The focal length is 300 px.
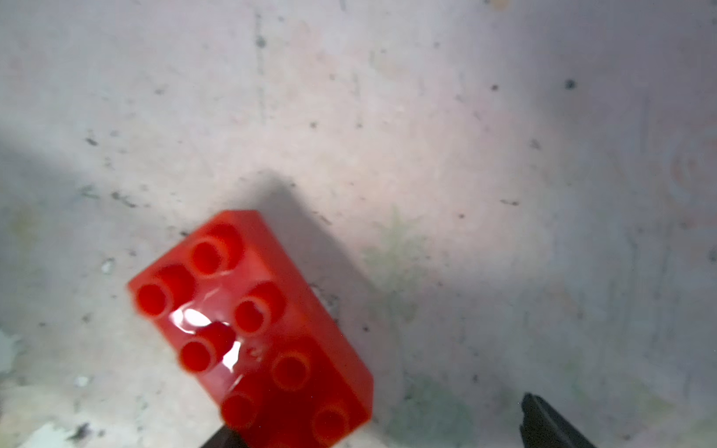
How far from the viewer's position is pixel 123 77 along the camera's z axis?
0.096m

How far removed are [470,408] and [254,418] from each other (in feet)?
0.224

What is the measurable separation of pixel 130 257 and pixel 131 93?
0.149 feet

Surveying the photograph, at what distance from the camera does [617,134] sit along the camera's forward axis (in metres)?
0.090

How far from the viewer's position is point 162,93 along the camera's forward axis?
95mm

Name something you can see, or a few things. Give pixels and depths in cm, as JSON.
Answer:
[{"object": "red oblong brick", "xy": [258, 335], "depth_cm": 7.4}]

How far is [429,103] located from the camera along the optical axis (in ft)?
0.303

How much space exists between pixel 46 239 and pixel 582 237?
167mm

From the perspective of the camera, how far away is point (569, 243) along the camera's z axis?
9.2 centimetres

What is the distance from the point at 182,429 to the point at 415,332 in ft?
0.265

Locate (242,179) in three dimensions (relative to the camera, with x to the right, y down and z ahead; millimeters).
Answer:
(-35, -12, 95)

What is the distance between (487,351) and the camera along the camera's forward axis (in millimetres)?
94

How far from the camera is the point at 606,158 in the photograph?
9.1 centimetres

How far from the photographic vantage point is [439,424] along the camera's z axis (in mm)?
95

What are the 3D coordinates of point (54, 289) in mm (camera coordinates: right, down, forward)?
(-92, 19, 98)
